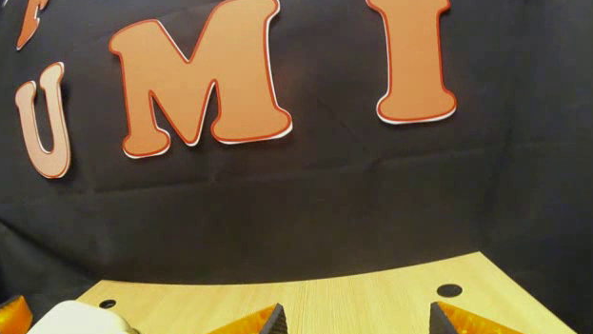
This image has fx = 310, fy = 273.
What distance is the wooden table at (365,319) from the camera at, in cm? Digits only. 48.0
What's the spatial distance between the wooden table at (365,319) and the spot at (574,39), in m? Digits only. 0.795
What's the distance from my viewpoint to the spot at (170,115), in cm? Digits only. 55.2
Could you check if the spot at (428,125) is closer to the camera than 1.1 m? yes
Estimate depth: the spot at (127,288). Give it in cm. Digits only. 68.8
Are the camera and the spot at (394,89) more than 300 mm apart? yes
